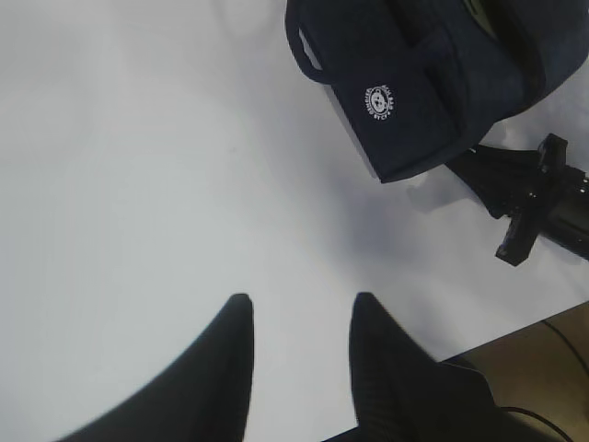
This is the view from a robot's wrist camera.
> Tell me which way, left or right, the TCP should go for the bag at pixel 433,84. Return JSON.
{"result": "right"}
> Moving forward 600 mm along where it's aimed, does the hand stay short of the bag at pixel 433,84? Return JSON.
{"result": false}
